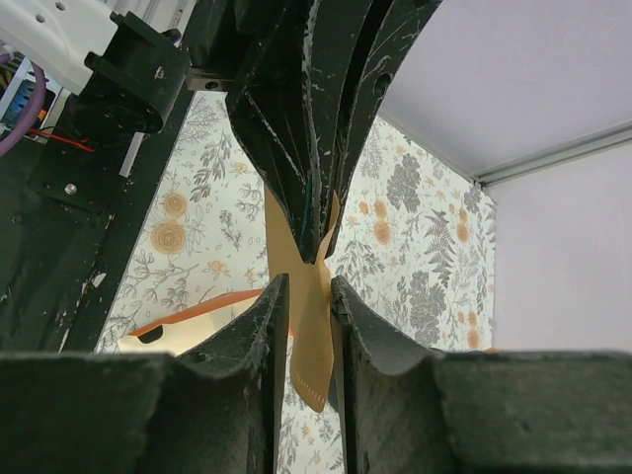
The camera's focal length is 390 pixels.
The camera's distance to the point at [569, 288] comes out to 72 centimetres.
The camera sees the point at [126, 63] at a depth of 31 centimetres.
From the viewpoint, the point at [568, 145] is farther than the point at [284, 74] by approximately 62 centimetres.
A straight line from the point at [126, 63] to the point at [284, 74] would be 22 centimetres long.
Out of the point at [474, 204] and the point at [630, 298], closest to the camera is the point at [630, 298].
The point at [439, 117] appears at a camera distance of 78 centimetres.
